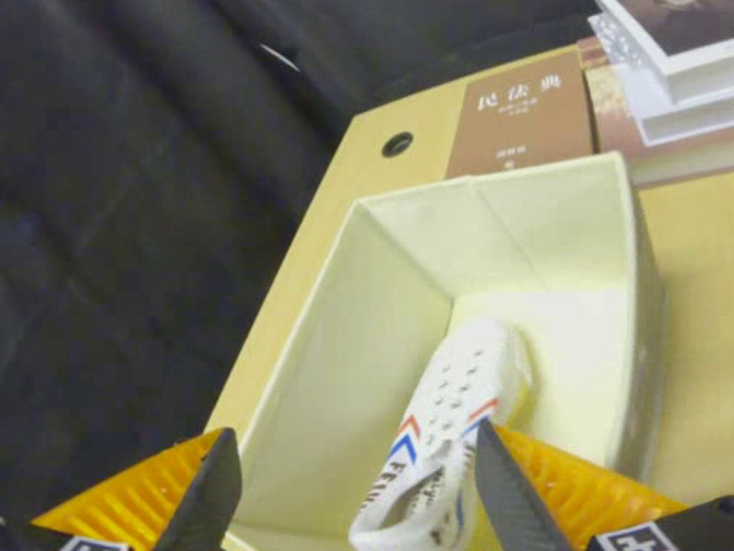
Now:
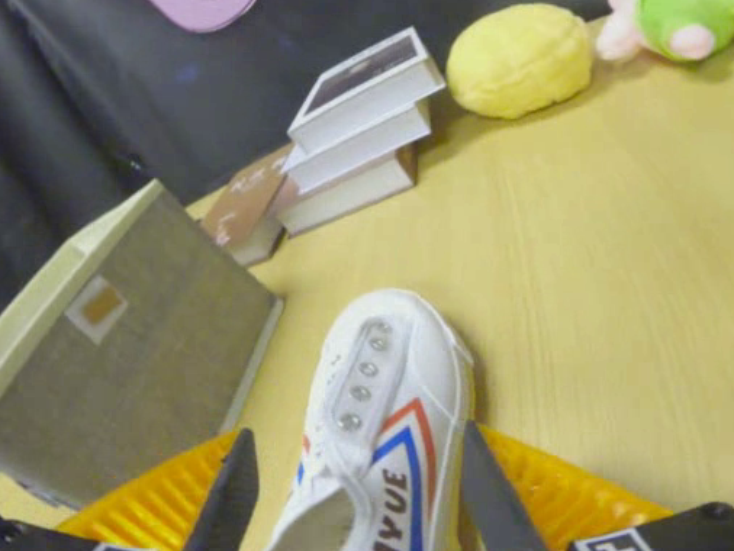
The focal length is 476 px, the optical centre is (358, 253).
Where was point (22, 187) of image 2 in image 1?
[160, 95]
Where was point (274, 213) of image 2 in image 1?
hidden
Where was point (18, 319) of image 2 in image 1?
[313, 331]
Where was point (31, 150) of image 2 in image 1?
[165, 50]
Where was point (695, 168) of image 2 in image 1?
out of view
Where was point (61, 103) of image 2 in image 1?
out of view
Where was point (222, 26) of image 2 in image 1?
out of view
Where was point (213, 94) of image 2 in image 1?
out of view
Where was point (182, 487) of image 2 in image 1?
on the gripper
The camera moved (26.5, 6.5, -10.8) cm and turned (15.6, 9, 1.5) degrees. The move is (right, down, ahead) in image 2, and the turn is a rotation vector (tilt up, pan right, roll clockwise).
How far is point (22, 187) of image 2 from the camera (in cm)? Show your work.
In image 1: (160, 95)
Lens distortion: too large to triangulate
Depth ≈ 85.0 cm
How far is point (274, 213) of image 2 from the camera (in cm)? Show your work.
In image 1: hidden, so can't triangulate
Depth ≈ 54.0 cm
